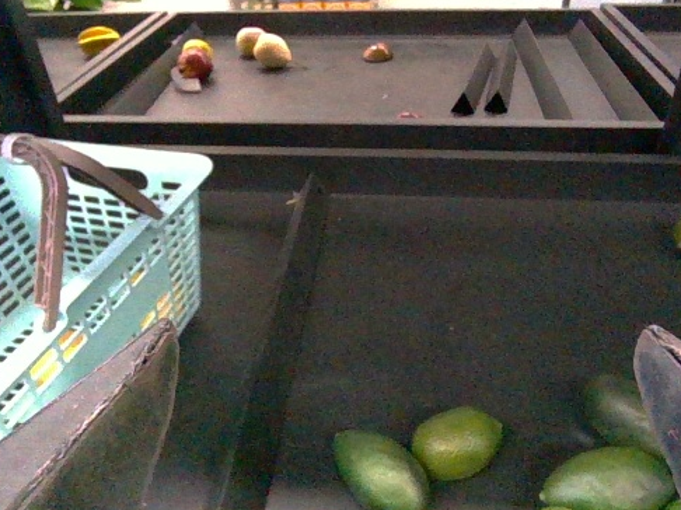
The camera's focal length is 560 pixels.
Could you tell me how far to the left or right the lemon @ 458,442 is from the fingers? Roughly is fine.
8 cm right.
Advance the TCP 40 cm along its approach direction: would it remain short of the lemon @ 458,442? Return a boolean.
False
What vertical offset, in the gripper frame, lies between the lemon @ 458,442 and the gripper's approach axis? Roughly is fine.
34 cm down.
